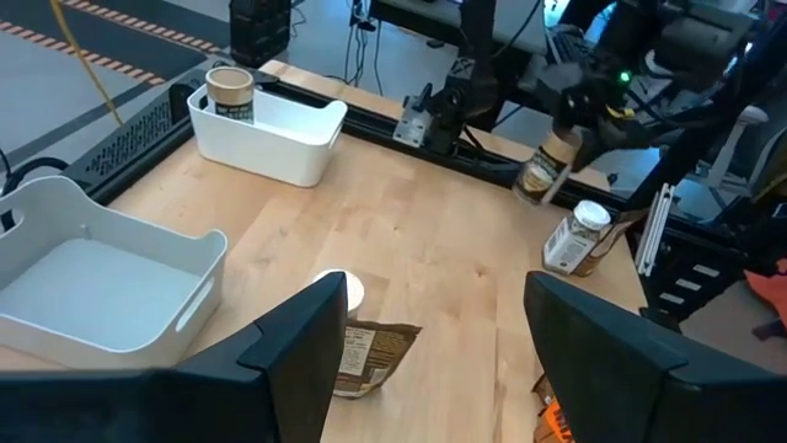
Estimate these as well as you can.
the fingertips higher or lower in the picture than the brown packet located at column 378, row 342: higher
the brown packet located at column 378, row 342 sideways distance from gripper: left: 2.6cm
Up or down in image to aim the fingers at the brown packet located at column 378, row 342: down
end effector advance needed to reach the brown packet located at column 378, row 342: 17.5cm
